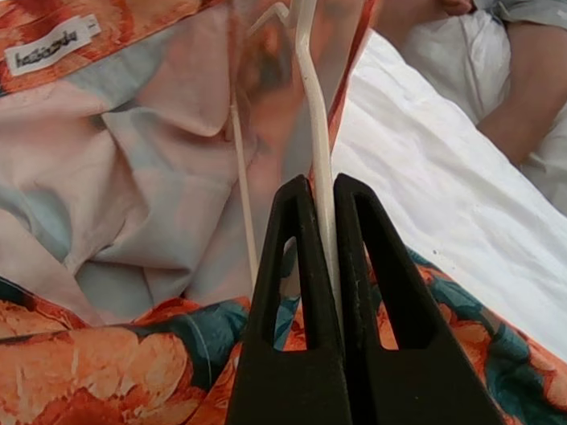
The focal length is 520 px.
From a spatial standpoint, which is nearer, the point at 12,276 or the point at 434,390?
the point at 434,390

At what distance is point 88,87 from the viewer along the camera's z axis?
0.978 feet

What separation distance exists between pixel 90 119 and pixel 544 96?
41.73 inches

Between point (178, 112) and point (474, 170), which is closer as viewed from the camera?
point (178, 112)

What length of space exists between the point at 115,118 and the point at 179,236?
0.082 m

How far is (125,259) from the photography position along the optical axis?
266 millimetres

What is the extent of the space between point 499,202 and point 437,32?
2.433 ft

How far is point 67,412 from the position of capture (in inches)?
6.58

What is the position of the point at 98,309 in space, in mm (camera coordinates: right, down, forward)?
(-92, 48, 256)

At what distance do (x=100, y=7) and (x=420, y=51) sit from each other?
1022 millimetres

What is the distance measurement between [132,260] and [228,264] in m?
0.049

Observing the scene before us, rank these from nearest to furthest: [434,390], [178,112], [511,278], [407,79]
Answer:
[434,390] < [178,112] < [511,278] < [407,79]

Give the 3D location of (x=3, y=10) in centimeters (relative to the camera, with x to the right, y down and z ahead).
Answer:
(-15.9, -11.5, 29.1)

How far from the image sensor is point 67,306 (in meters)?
0.242

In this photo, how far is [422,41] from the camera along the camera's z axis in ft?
3.855

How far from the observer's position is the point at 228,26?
0.280 m

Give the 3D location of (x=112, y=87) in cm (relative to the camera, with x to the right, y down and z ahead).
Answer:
(-9.9, -7.2, 29.8)

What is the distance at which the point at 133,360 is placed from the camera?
0.605 ft

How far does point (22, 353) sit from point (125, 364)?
0.034 m

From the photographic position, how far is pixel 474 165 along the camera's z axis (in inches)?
21.95

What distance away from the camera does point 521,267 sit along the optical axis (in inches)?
18.81

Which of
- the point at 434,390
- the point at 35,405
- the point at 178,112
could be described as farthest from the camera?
the point at 178,112

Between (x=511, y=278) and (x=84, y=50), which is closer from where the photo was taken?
(x=84, y=50)
